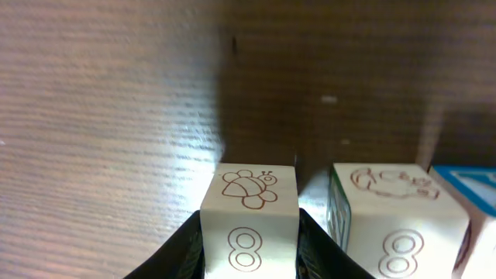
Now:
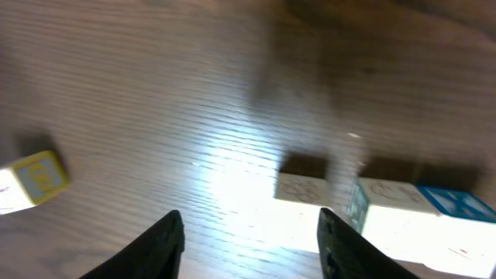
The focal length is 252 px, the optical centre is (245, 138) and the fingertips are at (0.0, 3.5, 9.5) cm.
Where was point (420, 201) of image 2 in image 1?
[437, 193]
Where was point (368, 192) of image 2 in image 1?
[347, 188]
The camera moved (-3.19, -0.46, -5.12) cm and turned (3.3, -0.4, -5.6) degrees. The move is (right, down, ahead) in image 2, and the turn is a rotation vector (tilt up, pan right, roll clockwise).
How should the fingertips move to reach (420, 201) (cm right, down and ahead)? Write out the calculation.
In image 1: (437, 193)
Lens distortion: small
Without the rotation = (437, 193) rotated by (-3.3, 0.4, 5.6) degrees = (436, 228)
Disparity in y = 228 − 201 = 27 px
Pixels from centre = 228 − 138 = 90 px
Depth = (focal length × move down − pixels from centre × move ahead) / disparity = (252 × (-0.46) − 90 × (-5.12)) / 27 = (-115.92 − (-460.8)) / 27 = 344.88 / 27 = 12.8 cm
Right of the camera = (x − centre x) × depth / focal length = (420 − 245) × 12.8 / 252 = 8.9 cm
Down from the camera = (y − centre y) × depth / focal length = (201 − 138) × 12.8 / 252 = 3.2 cm
From the fingertips = (right, down, depth) − fingertips = (8.9, 3.2, 12.8) − (0.0, 3.5, 9.5) = (8.9, -0.3, 3.3) cm
If I closed now, would that point be between the fingertips? no
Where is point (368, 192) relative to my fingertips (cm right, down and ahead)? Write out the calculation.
In image 1: (347, 188)
Lens distortion: small
Without the rotation = (347, 188) rotated by (-3.3, 0.4, 5.6) degrees = (344, 213)
Disparity in x = 344 − 368 = -24 px
Pixels from centre = 344 − 245 = 99 px
Depth = (focal length × move right − pixels from centre × move ahead) / disparity = (252 × (-3.19) − 99 × (-5.12)) / (-24) = (-803.88 − (-506.88)) / (-24) = -297 / (-24) = 12.4 cm
Right of the camera = (x − centre x) × depth / focal length = (368 − 245) × 12.4 / 252 = 6.1 cm
Down from the camera = (y − centre y) × depth / focal length = (192 − 138) × 12.4 / 252 = 2.7 cm
From the fingertips = (right, down, depth) − fingertips = (6.1, 2.7, 12.4) − (0.0, 3.5, 9.5) = (6.1, -0.8, 2.9) cm
If I closed now, would that point be between the fingertips? no
